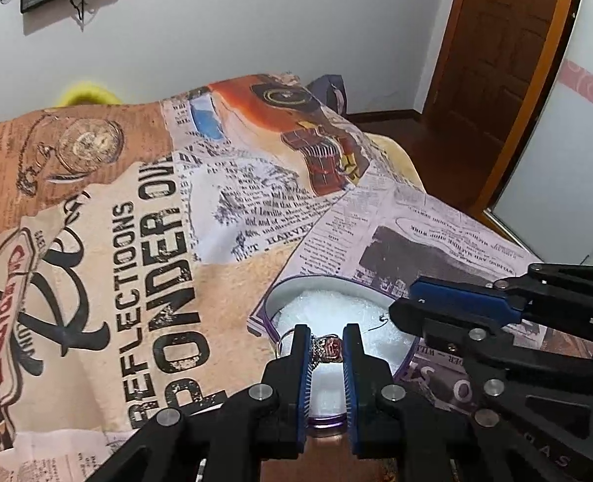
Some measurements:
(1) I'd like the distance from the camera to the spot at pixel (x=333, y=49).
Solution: Its depth is about 140.5 cm.
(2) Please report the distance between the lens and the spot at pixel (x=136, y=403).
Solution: 15.6 cm or so.
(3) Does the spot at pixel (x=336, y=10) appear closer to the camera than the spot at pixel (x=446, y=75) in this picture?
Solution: yep
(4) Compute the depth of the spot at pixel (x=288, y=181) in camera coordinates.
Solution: The spot at pixel (x=288, y=181) sits about 33.5 cm away.
